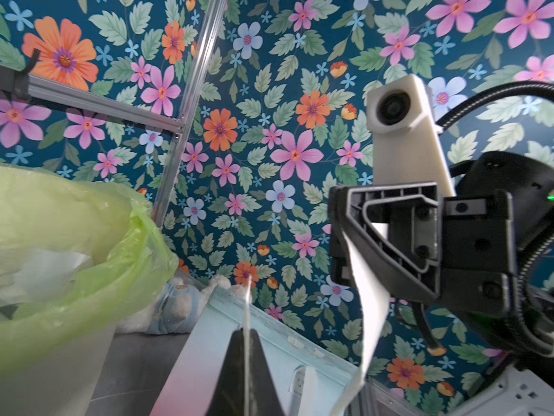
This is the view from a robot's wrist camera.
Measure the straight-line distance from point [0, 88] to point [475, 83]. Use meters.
0.88
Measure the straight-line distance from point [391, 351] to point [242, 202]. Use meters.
0.58
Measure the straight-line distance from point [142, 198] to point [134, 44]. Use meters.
0.40
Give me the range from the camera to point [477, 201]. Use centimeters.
15
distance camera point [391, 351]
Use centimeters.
69
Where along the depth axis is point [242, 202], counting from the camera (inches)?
29
